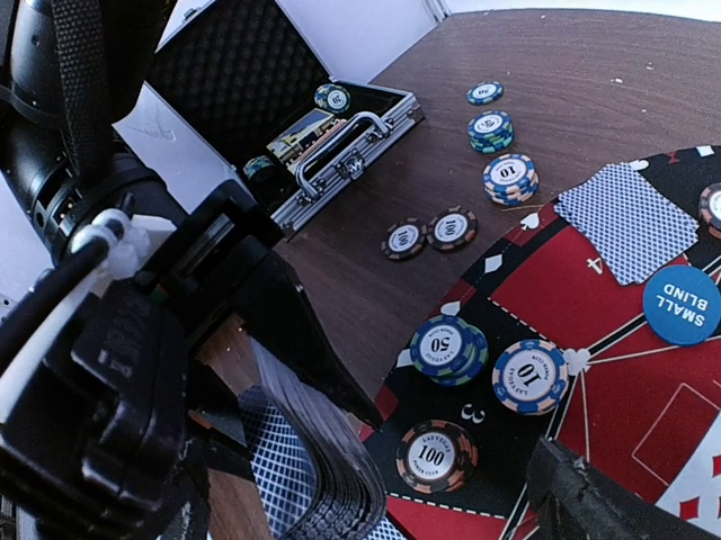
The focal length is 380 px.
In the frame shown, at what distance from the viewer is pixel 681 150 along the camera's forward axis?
203 mm

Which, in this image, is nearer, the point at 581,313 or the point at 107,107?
the point at 107,107

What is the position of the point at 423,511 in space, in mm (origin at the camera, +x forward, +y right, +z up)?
(175, 31, -132)

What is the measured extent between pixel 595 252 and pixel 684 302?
0.215ft

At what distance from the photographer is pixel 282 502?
0.097m

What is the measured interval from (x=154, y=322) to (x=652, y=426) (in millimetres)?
205

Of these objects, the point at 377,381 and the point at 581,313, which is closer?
the point at 581,313

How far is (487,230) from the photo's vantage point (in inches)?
10.46

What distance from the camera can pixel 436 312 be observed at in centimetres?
24.7

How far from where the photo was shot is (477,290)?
0.239 meters

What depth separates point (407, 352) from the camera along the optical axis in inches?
9.47

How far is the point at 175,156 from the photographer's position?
19.16 inches

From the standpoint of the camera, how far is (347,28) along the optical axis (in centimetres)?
53.4

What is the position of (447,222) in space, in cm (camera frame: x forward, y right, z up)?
(28.5, 6.2, 3.4)

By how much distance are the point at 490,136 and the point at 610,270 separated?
160mm

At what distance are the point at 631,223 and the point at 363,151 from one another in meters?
0.261

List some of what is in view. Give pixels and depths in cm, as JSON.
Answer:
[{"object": "open metal case", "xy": [338, 152], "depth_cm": 37.1}]

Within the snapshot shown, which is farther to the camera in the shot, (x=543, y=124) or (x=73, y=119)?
(x=543, y=124)
